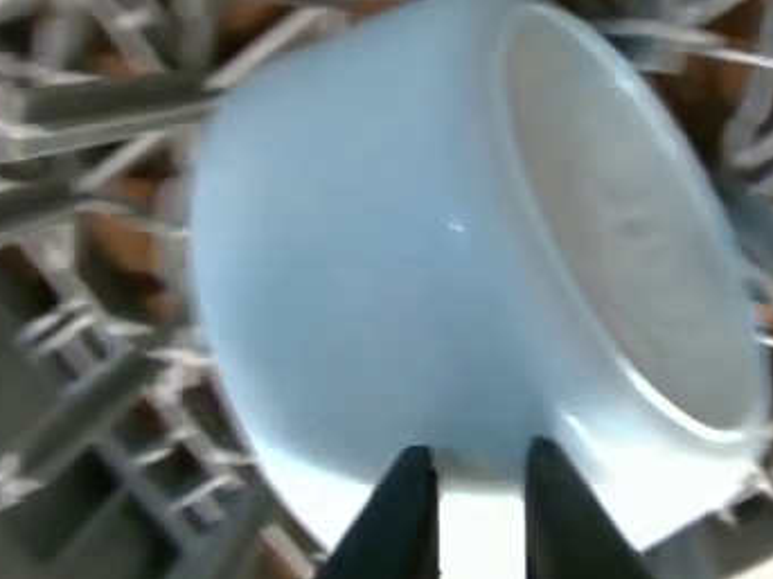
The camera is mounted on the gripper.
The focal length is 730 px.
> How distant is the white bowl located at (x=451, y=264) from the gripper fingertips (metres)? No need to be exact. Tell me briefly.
0.03 meters from the fingertips.
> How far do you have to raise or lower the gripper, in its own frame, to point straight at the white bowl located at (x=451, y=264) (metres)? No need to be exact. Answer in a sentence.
It's 0.03 meters up in the gripper's frame.
